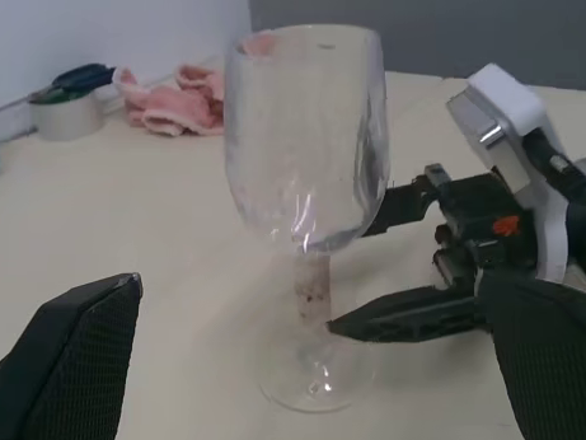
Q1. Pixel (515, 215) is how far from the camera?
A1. 0.239 meters

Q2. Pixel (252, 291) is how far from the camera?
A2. 0.337 meters

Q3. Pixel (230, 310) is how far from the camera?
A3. 0.322 meters

